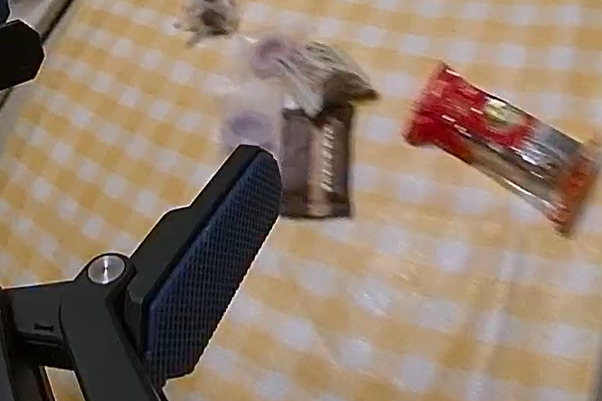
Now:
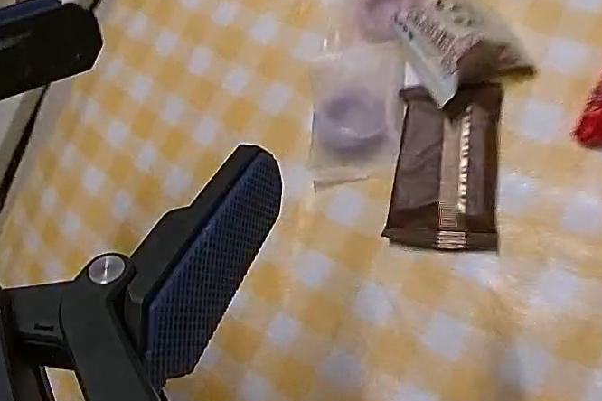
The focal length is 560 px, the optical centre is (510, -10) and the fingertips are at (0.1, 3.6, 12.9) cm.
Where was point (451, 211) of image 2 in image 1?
[318, 189]
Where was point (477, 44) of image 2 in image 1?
[336, 74]
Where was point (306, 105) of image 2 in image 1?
[214, 123]
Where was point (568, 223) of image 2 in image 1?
[401, 196]
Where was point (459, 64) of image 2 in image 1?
[323, 87]
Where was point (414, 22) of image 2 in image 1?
[292, 60]
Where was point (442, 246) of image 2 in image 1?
[312, 214]
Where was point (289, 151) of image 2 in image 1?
[202, 155]
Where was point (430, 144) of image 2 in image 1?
[303, 144]
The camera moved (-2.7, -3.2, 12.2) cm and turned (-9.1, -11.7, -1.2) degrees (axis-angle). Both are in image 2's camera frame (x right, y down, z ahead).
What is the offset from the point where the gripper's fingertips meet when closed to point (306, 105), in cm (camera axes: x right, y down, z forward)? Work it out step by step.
In image 1: (214, 123)
Lens distortion: too large to triangulate
Estimated depth ~ 30.8 cm
Right of the camera ~ -11.9 cm
Down from the camera ~ 6.7 cm
Offset = (right, down, depth) - fingertips = (-11.9, 6.7, 30.8) - (0.1, 3.6, 12.9) = (-12.0, 3.1, 17.9) cm
Between the fingers? no
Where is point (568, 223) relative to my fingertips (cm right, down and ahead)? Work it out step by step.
In image 1: (401, 196)
Lens distortion: significant, but it mostly cancels in the depth
With the camera's turn undone = (401, 196) rotated by (9.1, 11.7, 1.2) degrees = (516, 96)
Parallax in y = 96 - 223 = -127 px
Pixels from centre = 96 - (-10) = 106 px
Depth = (focal length * move down - pixels from centre * move ahead) / parallax = (560 * (-3.2) - 106 * 12.2) / (-127) = (-1792 - 1293.2) / (-127) = -3085.2 / (-127) = 24.3 cm
Right of the camera ~ 2.7 cm
Down from the camera ~ 10.8 cm
Offset = (right, down, depth) - fingertips = (2.7, 10.8, 24.3) - (0.1, 3.6, 12.9) = (2.6, 7.2, 11.4) cm
Between the fingers? no
